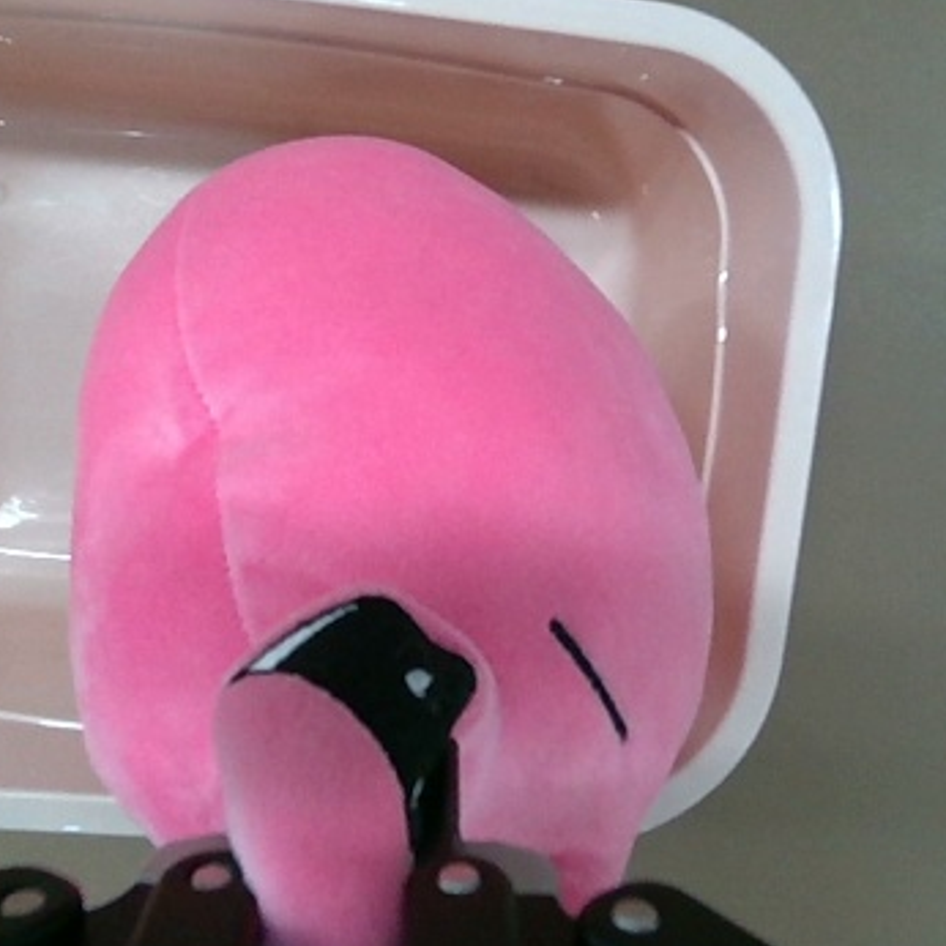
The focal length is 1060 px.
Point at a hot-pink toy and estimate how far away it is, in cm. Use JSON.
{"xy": [389, 488], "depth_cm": 17.8}
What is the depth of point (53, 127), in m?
0.40
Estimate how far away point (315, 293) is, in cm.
19.7
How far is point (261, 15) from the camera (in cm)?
27.9
